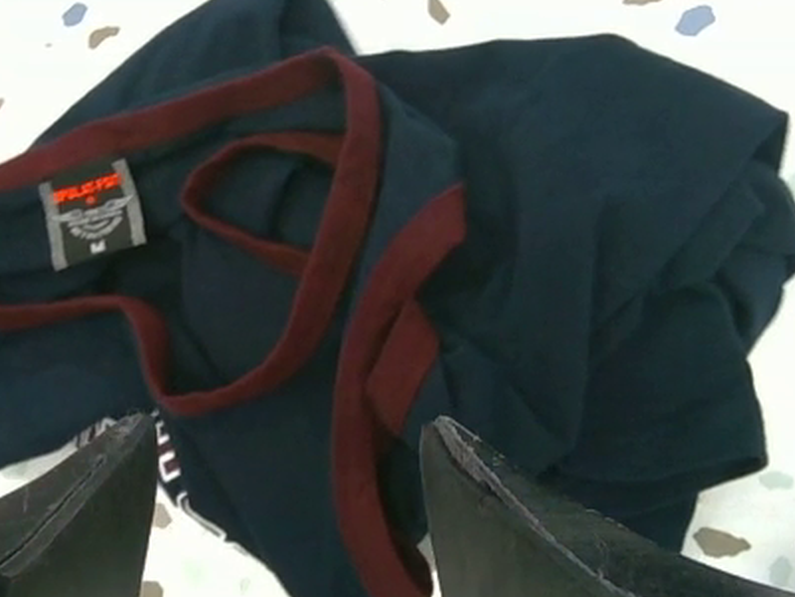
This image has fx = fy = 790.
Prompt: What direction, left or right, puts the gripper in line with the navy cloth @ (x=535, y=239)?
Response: right

